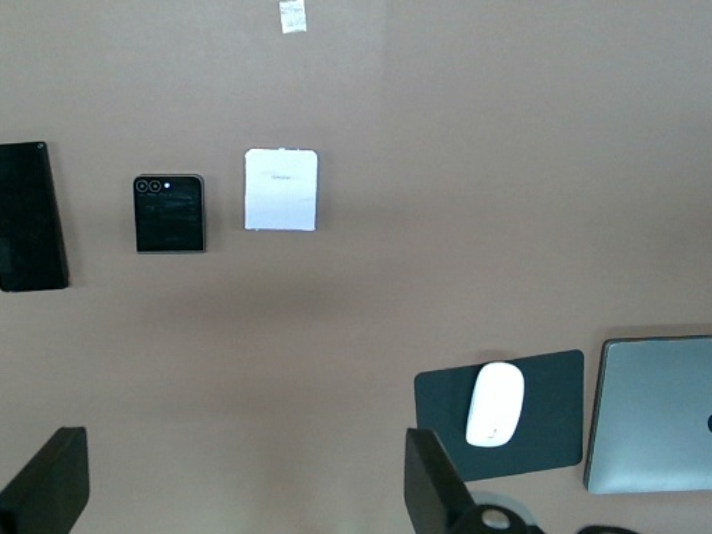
Operator: If a tape measure were stretched from the small squarish black phone near 170,205 to the long slim black phone near 13,170, which way would it unroll in the image, right or left?
A) left B) right
Robot: A)
Operator: If a flashlight at the long slim black phone near 13,170 were aimed straight at the small squarish black phone near 170,205, which way across the photo would its beam point, left or right?
A) left B) right
Robot: B)
